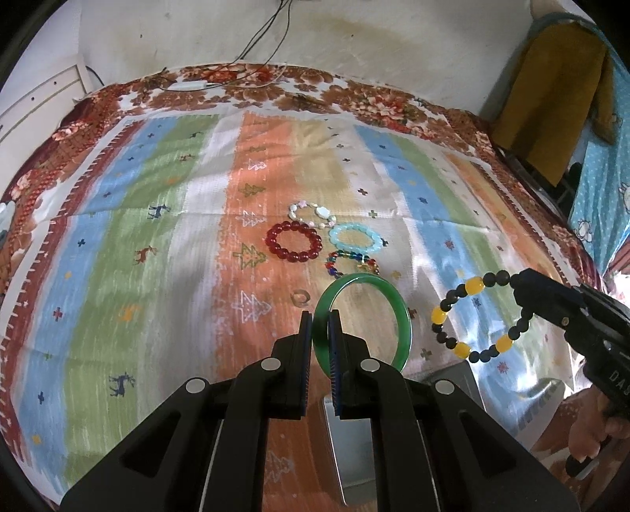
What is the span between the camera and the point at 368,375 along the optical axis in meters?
0.07

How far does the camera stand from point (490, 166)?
0.80 m

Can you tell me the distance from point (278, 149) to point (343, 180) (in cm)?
15.3

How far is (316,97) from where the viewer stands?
69.6 centimetres

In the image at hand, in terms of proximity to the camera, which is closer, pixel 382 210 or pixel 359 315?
pixel 359 315

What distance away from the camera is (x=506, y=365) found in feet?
0.84

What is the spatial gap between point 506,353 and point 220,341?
396mm

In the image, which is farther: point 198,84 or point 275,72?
point 275,72

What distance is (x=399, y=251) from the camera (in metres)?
0.35

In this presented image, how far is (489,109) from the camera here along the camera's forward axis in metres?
0.94

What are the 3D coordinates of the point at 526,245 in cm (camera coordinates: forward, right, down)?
(49.3, 58.1, -4.1)

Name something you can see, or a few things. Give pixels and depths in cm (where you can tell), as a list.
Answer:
- pale blue bracelet (356, 238)
- multicoloured bead bracelet (352, 264)
- green bangle (402, 311)
- white shell bracelet (313, 215)
- striped cloth (158, 236): 26.7 cm
- red bead bracelet (293, 241)

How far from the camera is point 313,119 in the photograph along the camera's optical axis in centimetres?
59.0

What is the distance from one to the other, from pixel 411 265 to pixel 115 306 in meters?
0.39

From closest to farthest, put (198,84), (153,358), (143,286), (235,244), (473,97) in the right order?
(153,358) → (143,286) → (235,244) → (198,84) → (473,97)

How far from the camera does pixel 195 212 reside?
1.014 ft

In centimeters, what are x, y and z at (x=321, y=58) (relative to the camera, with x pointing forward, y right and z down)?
(73.4, 1.0, -82.1)

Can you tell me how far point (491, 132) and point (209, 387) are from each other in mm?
1374
